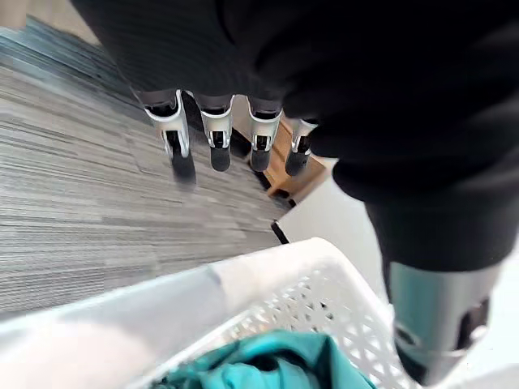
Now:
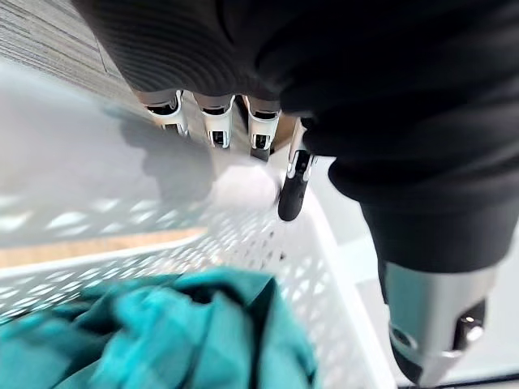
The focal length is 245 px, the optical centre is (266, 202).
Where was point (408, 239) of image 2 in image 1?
on the gripper
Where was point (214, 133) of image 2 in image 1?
on the gripper
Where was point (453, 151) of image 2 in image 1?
on the gripper
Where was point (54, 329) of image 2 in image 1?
out of view
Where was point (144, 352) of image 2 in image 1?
out of view
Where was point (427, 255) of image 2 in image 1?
on the gripper
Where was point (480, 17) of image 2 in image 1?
on the gripper
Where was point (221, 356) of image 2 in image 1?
out of view
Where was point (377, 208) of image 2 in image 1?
on the gripper
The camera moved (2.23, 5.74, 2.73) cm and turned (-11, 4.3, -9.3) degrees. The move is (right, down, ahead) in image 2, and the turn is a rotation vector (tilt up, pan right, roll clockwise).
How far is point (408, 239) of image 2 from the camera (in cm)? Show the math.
Match in image 1: it moves with the camera, so can't triangulate
Depth ~ 5.7 cm
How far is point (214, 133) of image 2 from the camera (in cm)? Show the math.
Match in image 1: it moves with the camera, so can't triangulate
Depth ~ 14.5 cm
